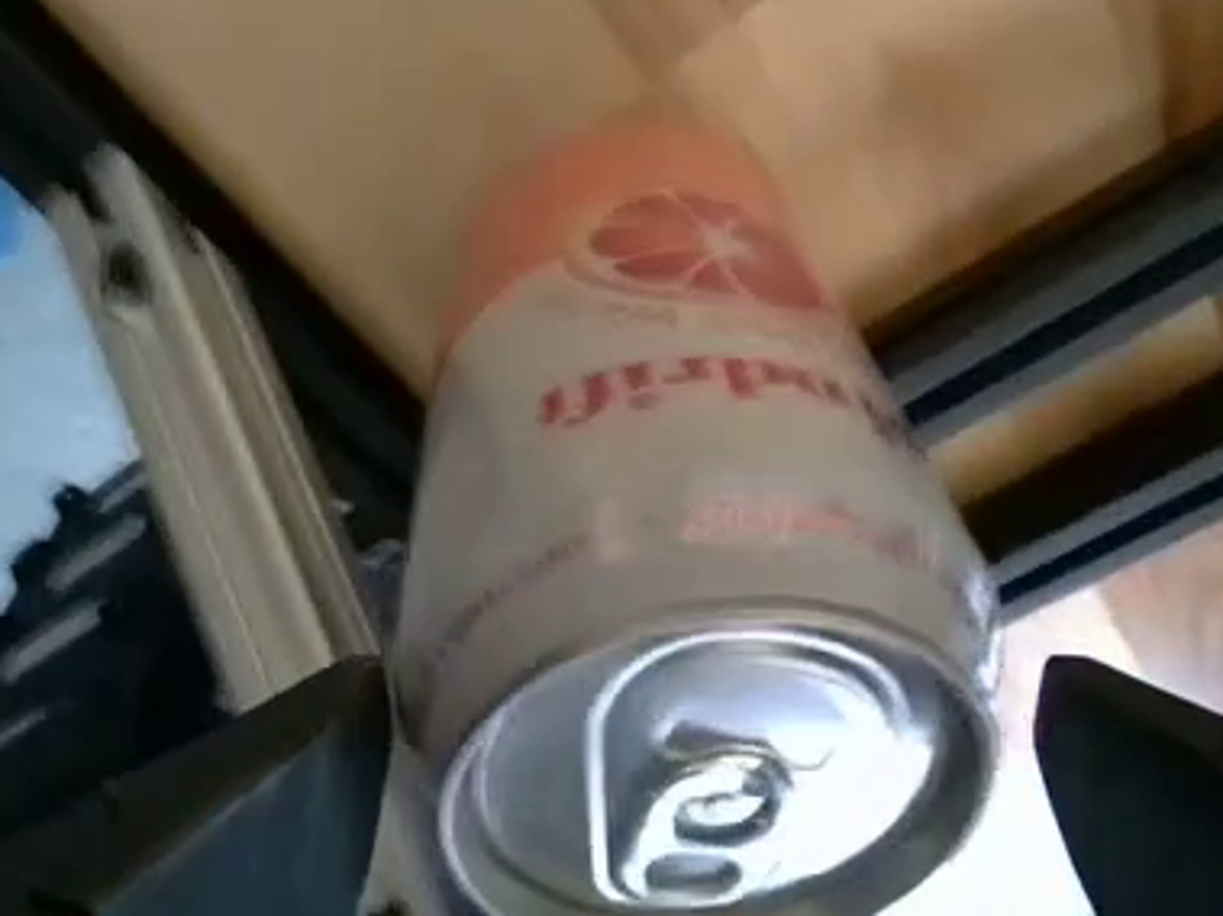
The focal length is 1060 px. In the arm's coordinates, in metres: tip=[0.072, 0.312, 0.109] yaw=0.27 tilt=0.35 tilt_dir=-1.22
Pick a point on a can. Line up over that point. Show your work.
Can: at (698, 633)
Where the gripper would land: (742, 707)
Gap right in the image ≈ -0.005 m
Gap up in the image ≈ 0.016 m
Image right, in the arm's axes = (cos(yaw), sin(yaw)) = (cos(0.27), sin(0.27)) = (0.964, 0.267)
Image up, in the arm's axes = (-sin(yaw), cos(yaw)) = (-0.267, 0.964)
Move = gap right · image right + gap up · image up = -0.005 · (0.964, 0.267) + 0.016 · (-0.267, 0.964) = (-0.009, 0.014) m
Target = tip + move = (0.072, 0.312) + (-0.009, 0.014) = (0.063, 0.326) m
Distance to move = √((-0.009)² + 0.014²) = 0.017 m
Lined up already (within 0.02 m)? 0.017 < 0.02, so yes
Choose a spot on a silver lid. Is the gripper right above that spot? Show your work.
Silver lid: at (714, 788)
Where the gripper would land: (742, 707)
Gap right in the image ≈ -0.003 m
Gap up in the image ≈ -0.007 m
Image right, in the arm's axes = (cos(yaw), sin(yaw)) = (cos(0.27), sin(0.27)) = (0.964, 0.267)
Image up, in the arm's axes = (-sin(yaw), cos(yaw)) = (-0.267, 0.964)
Move = gap right · image right + gap up · image up = -0.003 · (0.964, 0.267) + (-0.007) · (-0.267, 0.964) = (-0.001, -0.008) m
Target = tip + move = (0.072, 0.312) + (-0.001, -0.008) = (0.071, 0.304) m
Distance to move = √((-0.001)² + (-0.008)²) = 0.008 m
Lined up (within 0.02 m)? 0.008 < 0.02, so yes
